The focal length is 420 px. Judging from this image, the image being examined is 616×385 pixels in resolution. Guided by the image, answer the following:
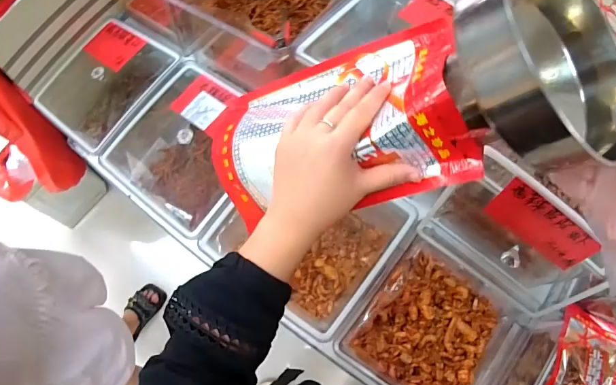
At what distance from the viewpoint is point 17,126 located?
0.896 m

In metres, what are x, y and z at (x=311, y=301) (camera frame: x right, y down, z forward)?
(0.006, 0.220, 0.829)

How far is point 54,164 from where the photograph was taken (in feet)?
3.356

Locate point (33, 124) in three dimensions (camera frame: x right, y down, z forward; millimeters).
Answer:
(-694, -194, 891)

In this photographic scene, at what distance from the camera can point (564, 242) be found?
504 mm

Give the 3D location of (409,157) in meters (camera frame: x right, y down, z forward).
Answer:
(0.080, -0.029, 0.330)

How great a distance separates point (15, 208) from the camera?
108.0 cm

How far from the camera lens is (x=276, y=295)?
0.356 meters

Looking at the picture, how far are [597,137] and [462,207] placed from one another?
530 mm

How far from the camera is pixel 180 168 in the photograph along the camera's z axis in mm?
955

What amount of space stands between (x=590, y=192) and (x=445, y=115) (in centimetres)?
12.6

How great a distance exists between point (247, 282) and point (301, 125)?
0.136 meters

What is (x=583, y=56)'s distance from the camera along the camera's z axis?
0.271 metres

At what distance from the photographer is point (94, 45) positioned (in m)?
0.892

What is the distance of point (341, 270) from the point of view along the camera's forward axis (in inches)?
34.23

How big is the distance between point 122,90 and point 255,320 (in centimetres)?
95.5
